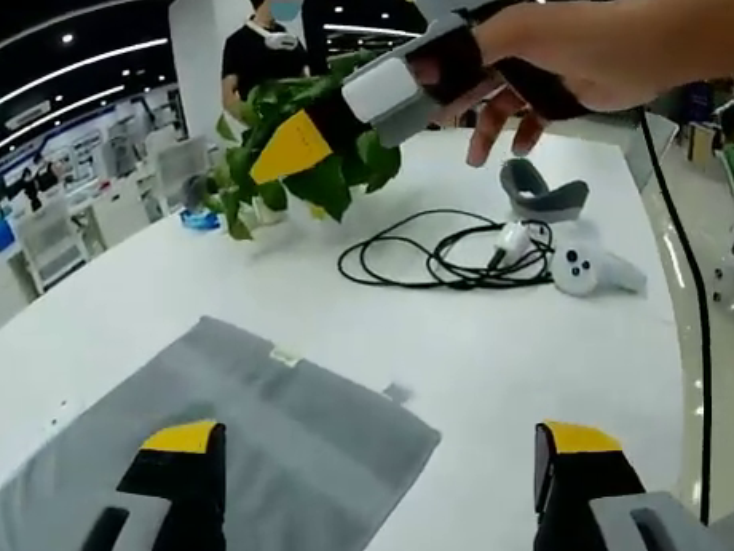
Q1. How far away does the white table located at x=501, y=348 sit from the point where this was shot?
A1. Looks like 0.311 m.

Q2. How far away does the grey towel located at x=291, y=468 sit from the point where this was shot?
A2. Looks like 0.233 m.

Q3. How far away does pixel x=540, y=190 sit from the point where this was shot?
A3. Looks like 0.573 m.

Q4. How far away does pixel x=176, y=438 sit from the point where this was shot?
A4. Looks like 0.089 m.

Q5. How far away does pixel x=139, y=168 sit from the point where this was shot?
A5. Looks like 2.180 m.

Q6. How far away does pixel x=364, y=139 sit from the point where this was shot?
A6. Looks like 0.443 m.

